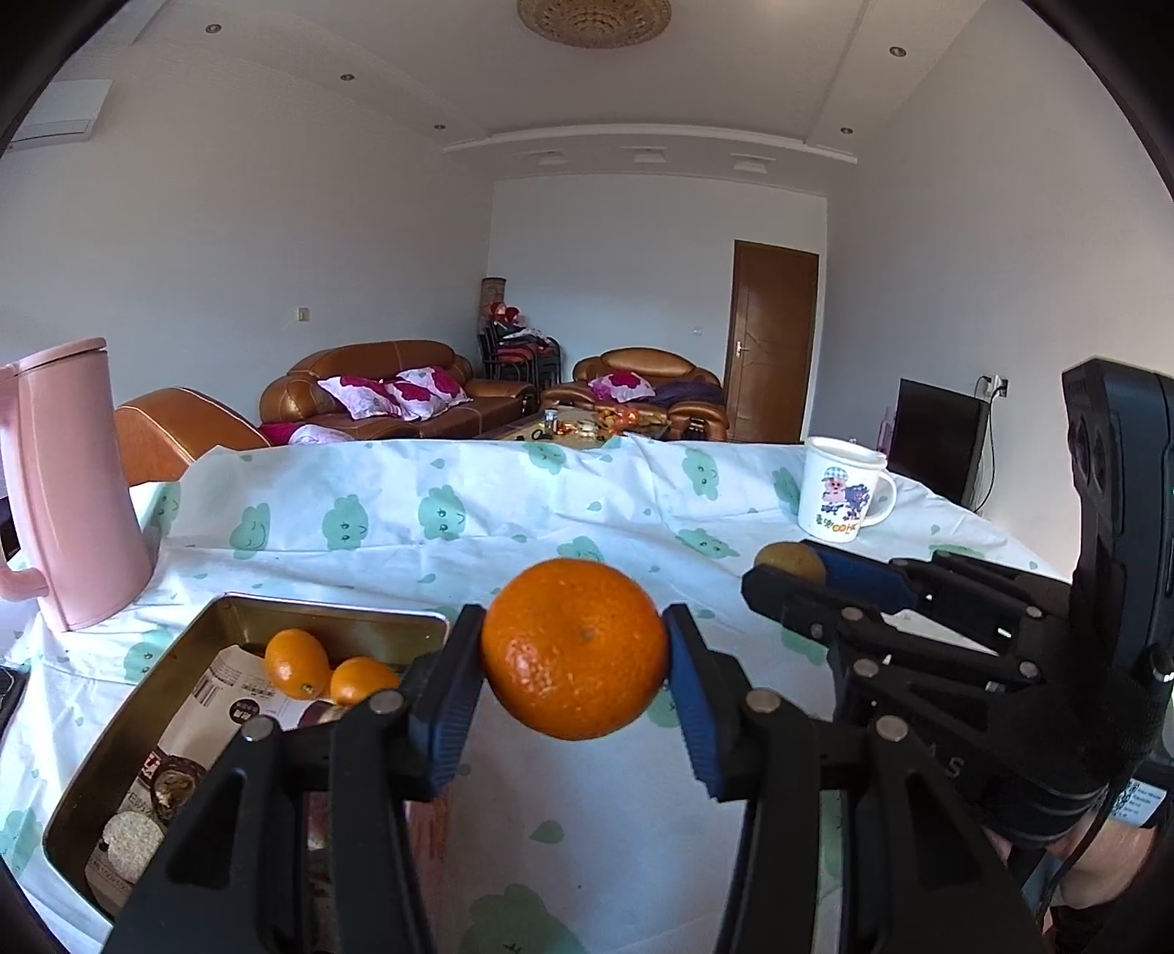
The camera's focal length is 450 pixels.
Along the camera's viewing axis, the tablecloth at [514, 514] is 0.423m out.
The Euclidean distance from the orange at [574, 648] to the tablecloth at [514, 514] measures 0.335m.
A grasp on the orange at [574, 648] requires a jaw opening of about 0.043m.
